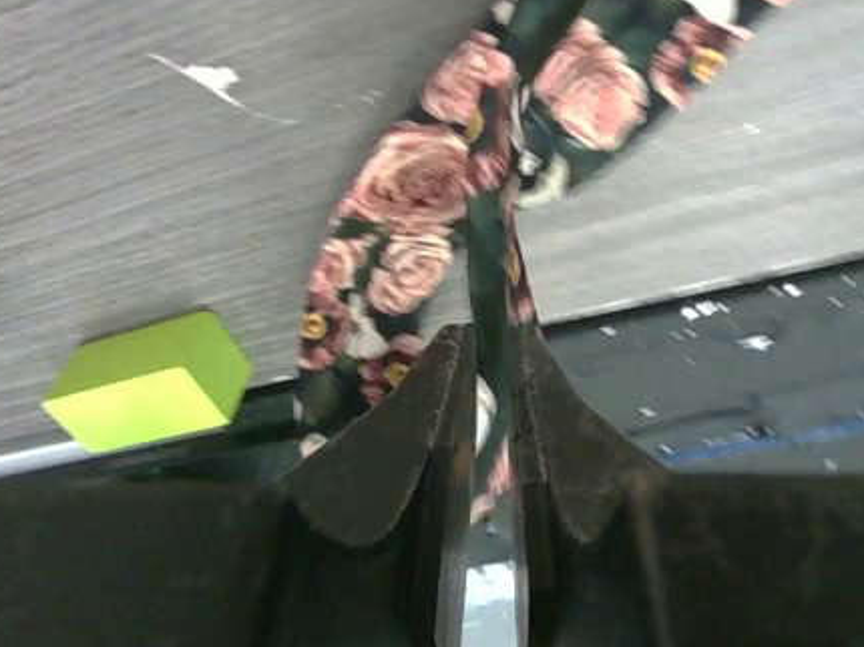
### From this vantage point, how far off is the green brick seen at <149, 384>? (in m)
0.244 m

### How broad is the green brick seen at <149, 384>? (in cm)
3.3 cm

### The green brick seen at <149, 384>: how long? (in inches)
2.2 in

